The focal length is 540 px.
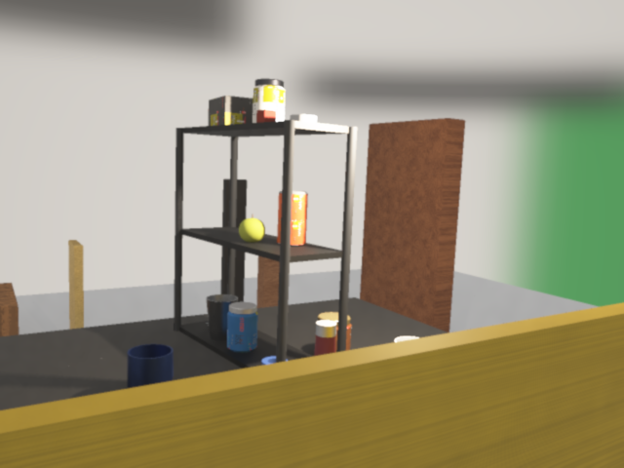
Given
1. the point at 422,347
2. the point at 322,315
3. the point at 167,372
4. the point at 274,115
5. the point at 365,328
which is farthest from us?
the point at 365,328

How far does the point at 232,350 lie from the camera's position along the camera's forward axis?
1285 millimetres

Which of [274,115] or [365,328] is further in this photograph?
[365,328]

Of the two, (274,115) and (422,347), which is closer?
(422,347)

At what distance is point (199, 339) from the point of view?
1.378 metres

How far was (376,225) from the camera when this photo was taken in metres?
2.502

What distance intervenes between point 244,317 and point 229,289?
0.303m

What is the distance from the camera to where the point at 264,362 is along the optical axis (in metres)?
1.175

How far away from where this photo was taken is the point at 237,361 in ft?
4.048

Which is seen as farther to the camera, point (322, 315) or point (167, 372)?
point (322, 315)

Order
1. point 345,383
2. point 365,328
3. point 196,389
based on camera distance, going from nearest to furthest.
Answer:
point 196,389, point 345,383, point 365,328

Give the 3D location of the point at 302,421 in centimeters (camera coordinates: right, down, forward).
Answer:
(-0.4, 9.1, 26.3)

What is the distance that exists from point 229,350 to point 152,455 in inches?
43.08

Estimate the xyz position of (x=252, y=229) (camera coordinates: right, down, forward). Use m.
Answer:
(-0.135, -0.010, 1.217)

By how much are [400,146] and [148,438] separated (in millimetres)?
2221

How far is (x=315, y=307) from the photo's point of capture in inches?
69.95

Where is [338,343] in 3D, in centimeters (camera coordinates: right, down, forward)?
(5.9, 24.1, 119.1)

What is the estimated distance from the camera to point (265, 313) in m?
1.681

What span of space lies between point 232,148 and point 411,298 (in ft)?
3.784

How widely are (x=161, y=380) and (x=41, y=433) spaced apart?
33.80 inches

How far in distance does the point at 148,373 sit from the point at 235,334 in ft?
0.979

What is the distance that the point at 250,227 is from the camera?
121.7cm

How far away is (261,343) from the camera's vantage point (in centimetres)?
135.5
